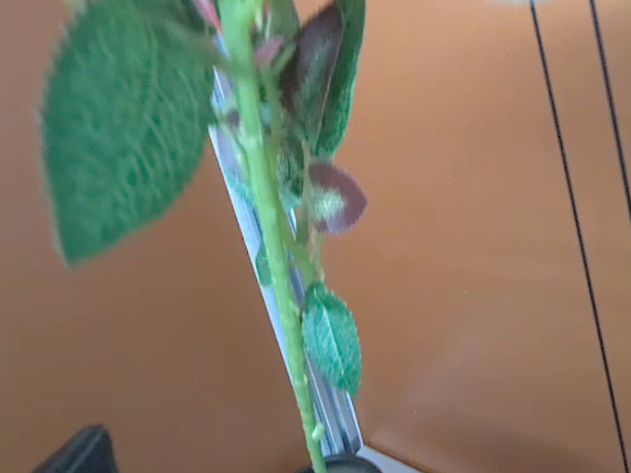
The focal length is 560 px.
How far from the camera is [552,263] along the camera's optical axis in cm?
39.4

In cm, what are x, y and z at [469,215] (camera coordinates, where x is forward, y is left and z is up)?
(43.2, -12.2, 1.7)

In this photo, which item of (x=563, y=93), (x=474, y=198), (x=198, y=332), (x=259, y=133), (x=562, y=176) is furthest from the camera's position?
(x=198, y=332)

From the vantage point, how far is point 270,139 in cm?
14.4

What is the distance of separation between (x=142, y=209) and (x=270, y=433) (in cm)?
60.5

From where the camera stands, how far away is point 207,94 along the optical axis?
0.329 ft

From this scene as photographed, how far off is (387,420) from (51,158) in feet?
1.988

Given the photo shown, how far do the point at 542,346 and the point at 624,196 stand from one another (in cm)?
14.5

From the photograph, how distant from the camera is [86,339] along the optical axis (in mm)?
533

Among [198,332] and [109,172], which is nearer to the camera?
[109,172]

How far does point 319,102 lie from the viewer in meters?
0.147

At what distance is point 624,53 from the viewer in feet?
0.955

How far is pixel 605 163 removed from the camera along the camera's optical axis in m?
0.330

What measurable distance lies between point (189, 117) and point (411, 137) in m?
0.364

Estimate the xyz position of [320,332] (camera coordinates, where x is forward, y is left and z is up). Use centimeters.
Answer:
(17.8, -0.3, -2.5)

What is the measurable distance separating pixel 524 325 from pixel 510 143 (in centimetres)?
14.3

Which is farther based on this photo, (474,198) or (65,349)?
(65,349)

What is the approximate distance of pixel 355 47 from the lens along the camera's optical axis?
0.470 feet

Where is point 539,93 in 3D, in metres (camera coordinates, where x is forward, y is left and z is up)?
(0.342, -0.146, 0.087)

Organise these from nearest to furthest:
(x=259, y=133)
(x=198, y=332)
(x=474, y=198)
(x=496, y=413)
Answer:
(x=259, y=133) < (x=474, y=198) < (x=496, y=413) < (x=198, y=332)

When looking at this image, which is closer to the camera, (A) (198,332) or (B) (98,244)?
(B) (98,244)

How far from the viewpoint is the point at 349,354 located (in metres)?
0.175

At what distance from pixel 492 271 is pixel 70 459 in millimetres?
387
